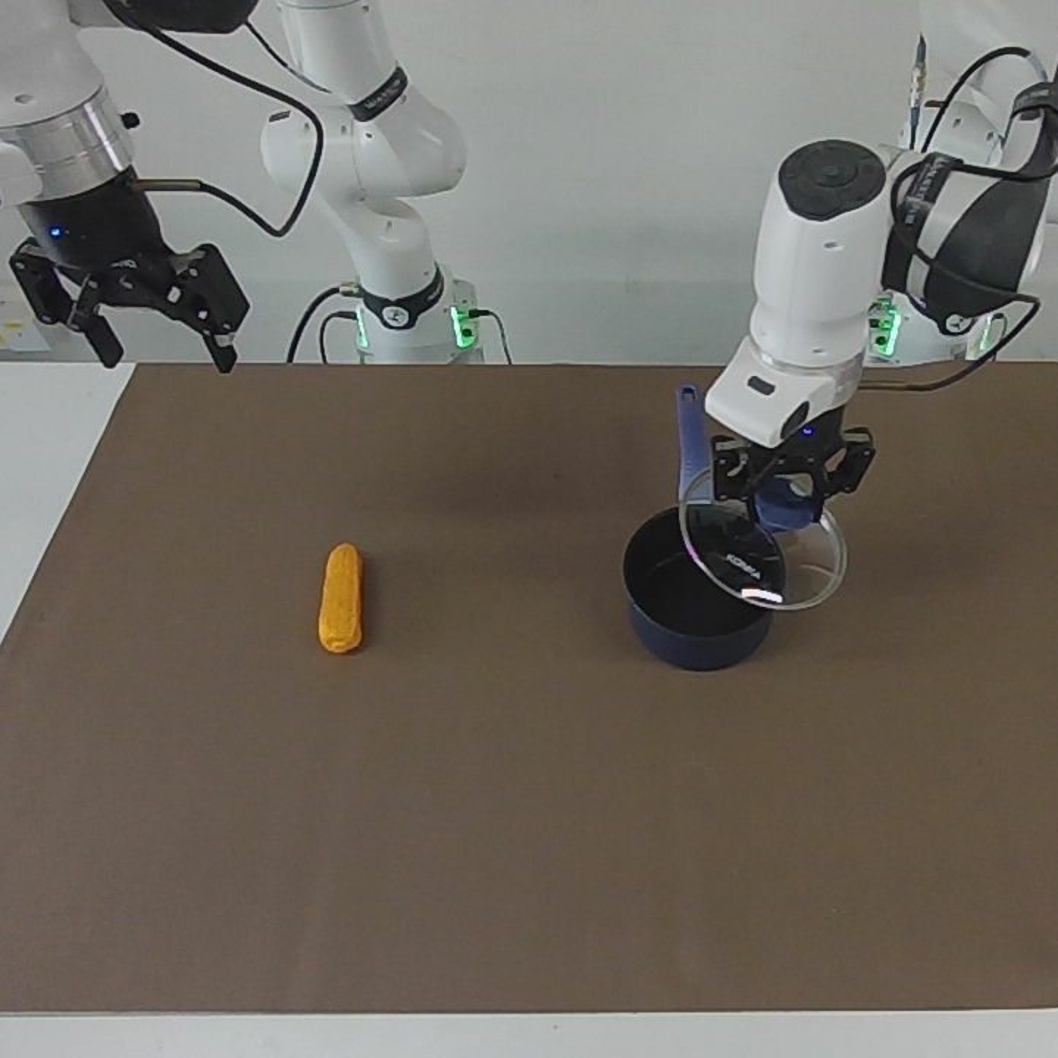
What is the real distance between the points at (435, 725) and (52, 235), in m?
0.550
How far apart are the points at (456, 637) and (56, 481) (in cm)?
55.9
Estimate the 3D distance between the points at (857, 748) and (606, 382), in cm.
58.6
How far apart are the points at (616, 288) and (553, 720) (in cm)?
123.6
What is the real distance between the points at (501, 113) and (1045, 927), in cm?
150.0
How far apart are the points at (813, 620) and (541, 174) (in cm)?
111.5
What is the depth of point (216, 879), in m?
0.836
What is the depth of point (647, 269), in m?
1.903
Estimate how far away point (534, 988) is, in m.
0.787
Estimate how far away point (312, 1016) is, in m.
0.773
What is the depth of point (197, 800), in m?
0.878
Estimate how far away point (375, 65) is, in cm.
103.5
